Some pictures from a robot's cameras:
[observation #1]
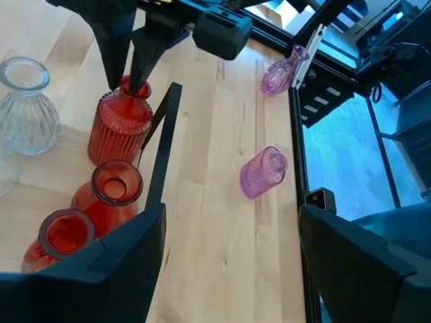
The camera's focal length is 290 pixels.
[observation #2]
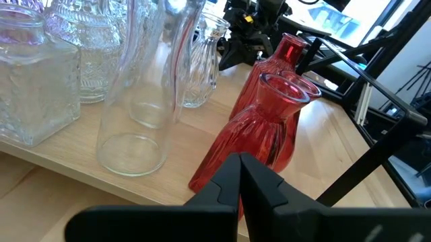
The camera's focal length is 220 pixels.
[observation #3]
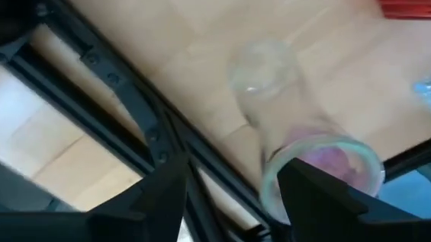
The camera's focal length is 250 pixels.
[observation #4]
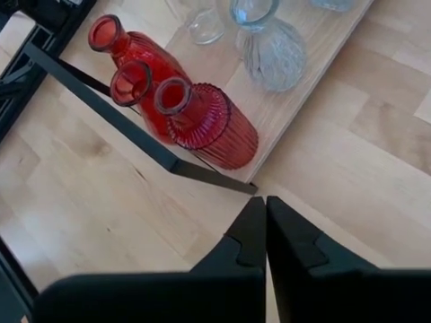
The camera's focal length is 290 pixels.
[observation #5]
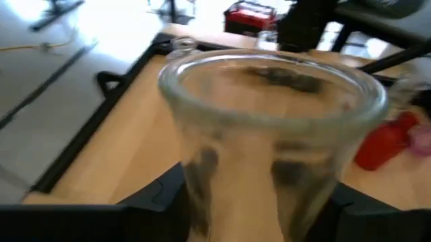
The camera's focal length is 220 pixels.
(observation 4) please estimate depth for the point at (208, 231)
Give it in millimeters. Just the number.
354
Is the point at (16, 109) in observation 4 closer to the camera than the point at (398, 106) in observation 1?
yep
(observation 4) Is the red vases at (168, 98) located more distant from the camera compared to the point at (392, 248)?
nope
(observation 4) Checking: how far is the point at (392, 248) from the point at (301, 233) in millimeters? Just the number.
261
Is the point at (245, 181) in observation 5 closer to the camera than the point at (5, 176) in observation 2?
yep
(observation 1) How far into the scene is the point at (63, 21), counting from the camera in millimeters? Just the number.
474
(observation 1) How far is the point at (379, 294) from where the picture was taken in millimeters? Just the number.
65
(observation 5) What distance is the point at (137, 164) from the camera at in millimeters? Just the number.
403
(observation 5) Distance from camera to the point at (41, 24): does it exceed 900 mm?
yep
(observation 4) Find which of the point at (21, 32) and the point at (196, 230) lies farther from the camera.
point at (21, 32)
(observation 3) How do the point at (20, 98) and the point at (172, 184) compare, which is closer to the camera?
point at (172, 184)
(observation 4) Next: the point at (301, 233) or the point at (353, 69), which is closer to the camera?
point at (301, 233)
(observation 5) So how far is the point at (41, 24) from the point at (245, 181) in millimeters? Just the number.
2904
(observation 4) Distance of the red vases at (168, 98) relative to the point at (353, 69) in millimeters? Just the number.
233
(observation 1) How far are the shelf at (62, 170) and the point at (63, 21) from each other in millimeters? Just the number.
298
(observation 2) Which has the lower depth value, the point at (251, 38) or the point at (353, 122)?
point at (251, 38)
